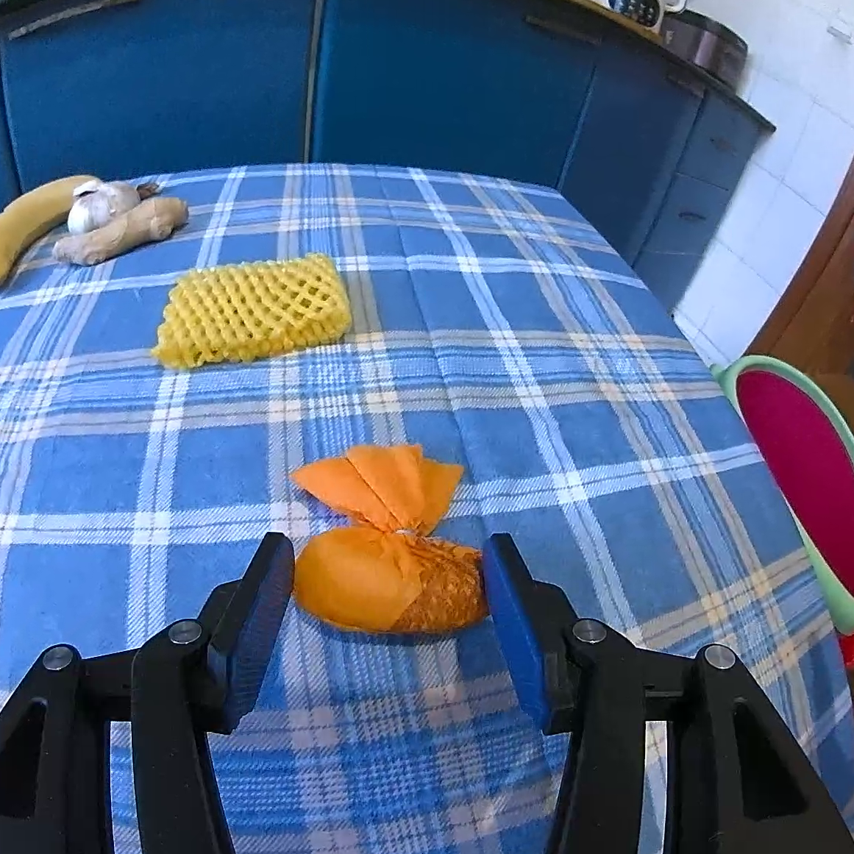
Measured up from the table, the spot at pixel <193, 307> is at 0.015 m.
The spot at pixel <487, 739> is 0.000 m above the table.
